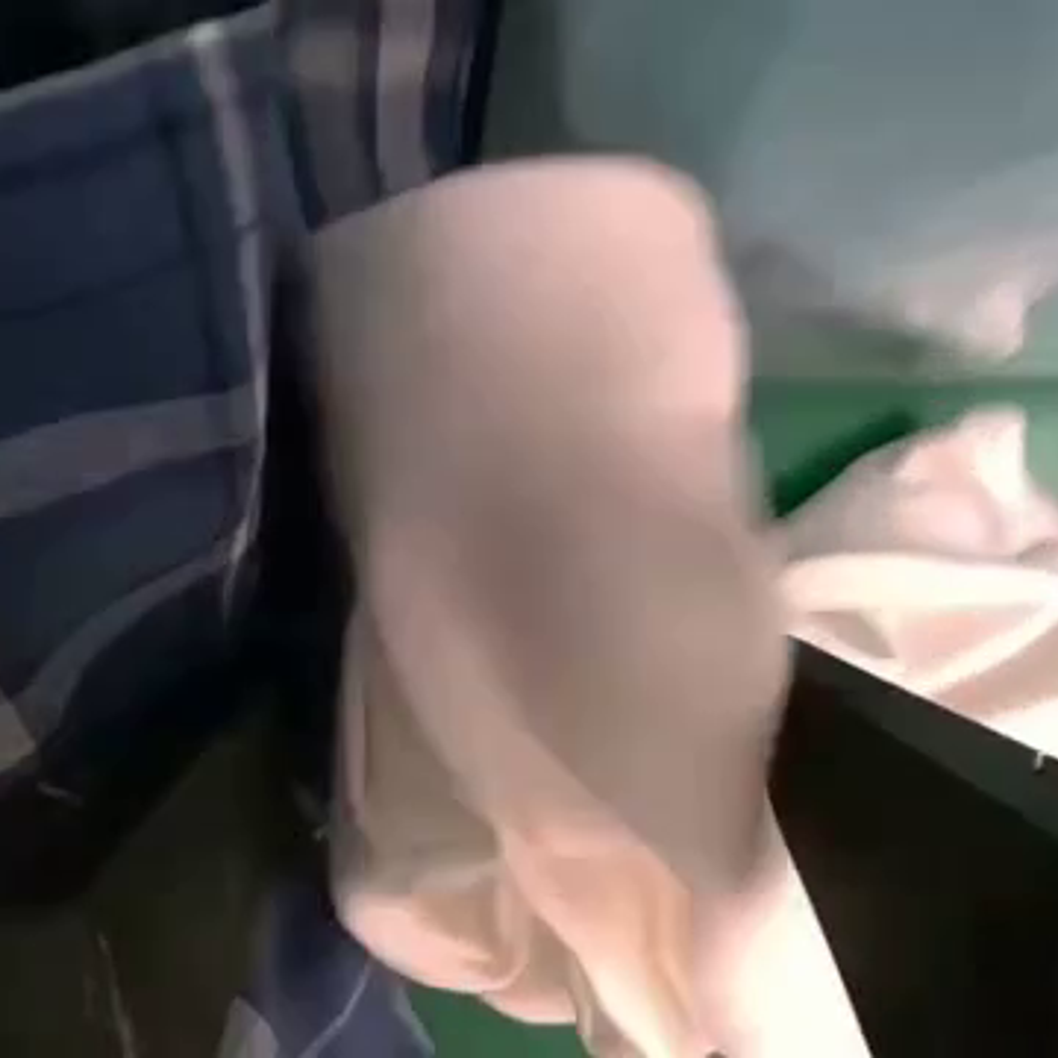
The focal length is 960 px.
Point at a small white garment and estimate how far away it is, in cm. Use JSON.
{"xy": [559, 850], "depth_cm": 9.2}
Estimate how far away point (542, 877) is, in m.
0.095
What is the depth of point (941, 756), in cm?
7.6
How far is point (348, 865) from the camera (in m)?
0.096
